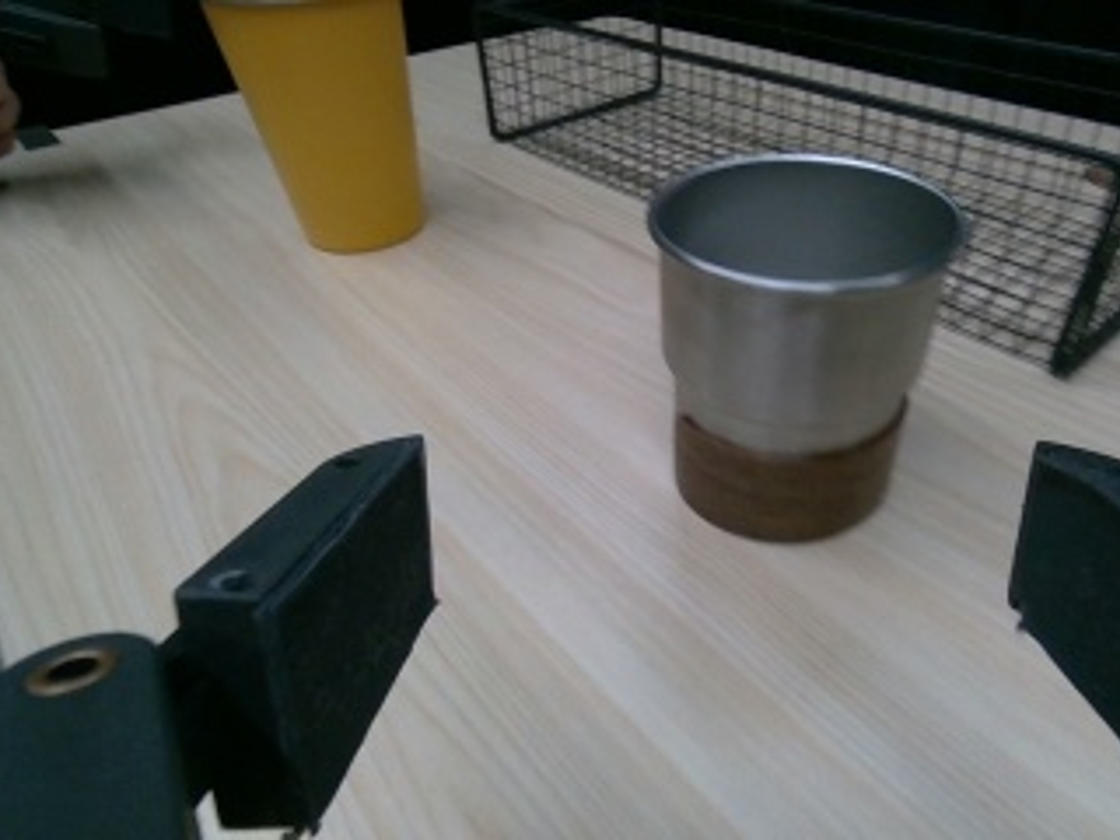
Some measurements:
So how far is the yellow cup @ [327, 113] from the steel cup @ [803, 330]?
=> 25.2 centimetres
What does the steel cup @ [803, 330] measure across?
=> 6.5 centimetres
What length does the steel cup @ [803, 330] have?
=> 11.0 centimetres
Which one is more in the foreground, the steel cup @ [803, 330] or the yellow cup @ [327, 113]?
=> the steel cup
